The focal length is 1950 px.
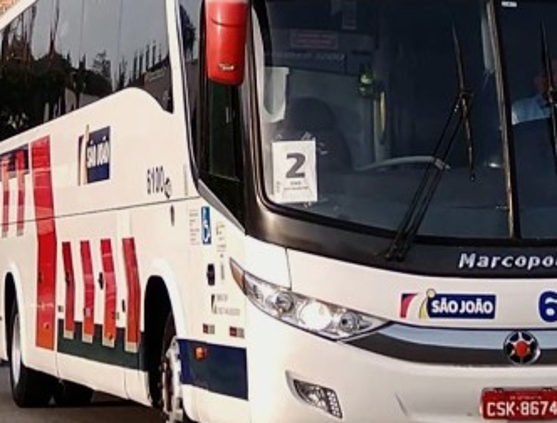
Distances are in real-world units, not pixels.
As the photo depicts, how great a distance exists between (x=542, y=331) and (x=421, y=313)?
0.60 m

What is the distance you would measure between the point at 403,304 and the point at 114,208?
4431 millimetres

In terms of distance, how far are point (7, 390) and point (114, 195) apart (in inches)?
341

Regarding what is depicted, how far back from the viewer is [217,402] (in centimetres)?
1049

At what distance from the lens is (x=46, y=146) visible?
54.8ft

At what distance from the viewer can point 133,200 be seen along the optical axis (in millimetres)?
12865

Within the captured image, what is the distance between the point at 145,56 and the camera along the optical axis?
12.5 meters

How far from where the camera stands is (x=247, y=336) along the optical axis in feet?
32.4

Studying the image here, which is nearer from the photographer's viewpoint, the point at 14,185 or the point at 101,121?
the point at 101,121

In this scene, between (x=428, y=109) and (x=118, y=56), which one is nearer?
(x=428, y=109)

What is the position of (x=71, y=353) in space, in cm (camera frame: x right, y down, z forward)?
(-162, 111, 1533)

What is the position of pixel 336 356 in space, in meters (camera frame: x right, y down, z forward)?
(0.28, 0.71, 9.51)

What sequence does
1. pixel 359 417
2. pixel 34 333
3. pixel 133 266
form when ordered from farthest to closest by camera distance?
pixel 34 333
pixel 133 266
pixel 359 417

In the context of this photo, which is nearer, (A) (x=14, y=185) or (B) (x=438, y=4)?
(B) (x=438, y=4)

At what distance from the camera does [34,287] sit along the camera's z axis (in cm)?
1733

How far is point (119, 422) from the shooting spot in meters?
16.4

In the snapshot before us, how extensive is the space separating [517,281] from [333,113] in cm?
129

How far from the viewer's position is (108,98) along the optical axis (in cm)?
1380

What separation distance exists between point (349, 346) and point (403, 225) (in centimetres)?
65

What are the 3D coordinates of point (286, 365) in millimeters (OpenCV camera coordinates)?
(37, 754, 9608)

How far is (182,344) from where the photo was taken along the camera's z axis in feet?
37.0

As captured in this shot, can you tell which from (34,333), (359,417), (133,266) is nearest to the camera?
(359,417)

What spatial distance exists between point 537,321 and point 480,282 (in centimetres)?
34
